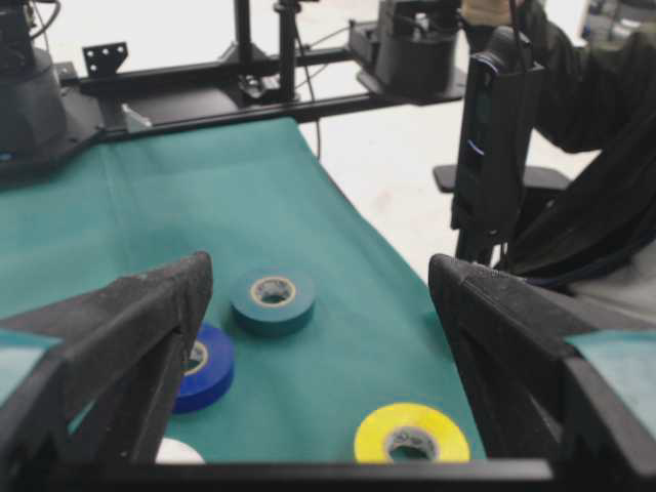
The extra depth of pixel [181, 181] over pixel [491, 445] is 23.3 inches.
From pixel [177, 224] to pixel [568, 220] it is 20.0 inches.
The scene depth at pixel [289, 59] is 35.3 inches.
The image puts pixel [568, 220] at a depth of 33.6 inches.
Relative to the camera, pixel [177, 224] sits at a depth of 25.8 inches.
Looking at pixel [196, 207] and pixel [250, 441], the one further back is pixel [196, 207].
